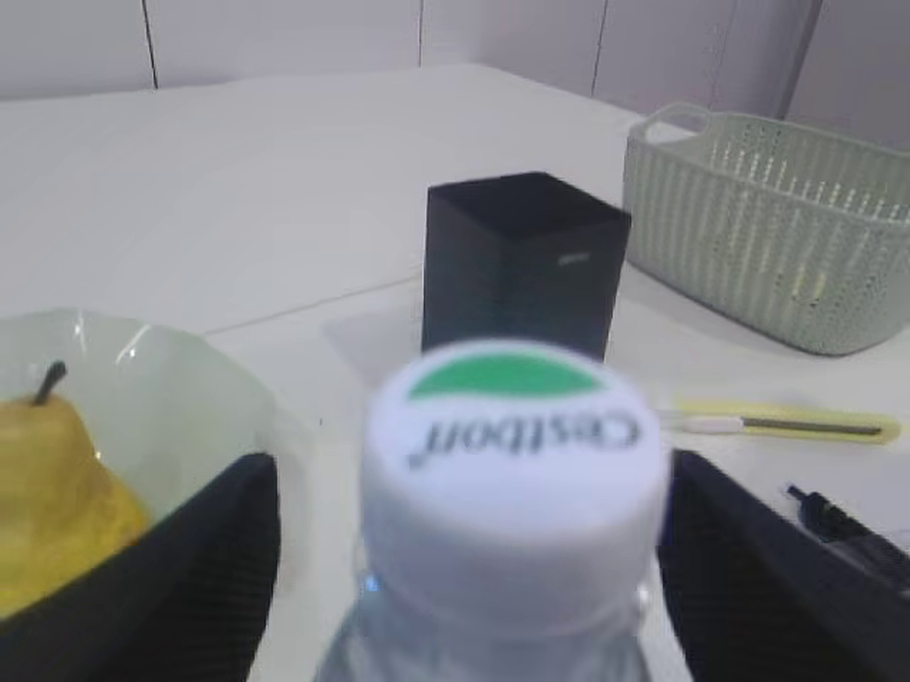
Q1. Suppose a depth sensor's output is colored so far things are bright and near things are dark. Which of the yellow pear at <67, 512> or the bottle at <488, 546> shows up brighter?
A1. the yellow pear

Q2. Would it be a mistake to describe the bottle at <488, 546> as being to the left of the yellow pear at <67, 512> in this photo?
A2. yes

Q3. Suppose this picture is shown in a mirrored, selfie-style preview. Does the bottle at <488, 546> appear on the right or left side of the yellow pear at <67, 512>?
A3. left

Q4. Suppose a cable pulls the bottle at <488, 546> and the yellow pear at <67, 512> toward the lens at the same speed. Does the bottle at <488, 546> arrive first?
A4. yes

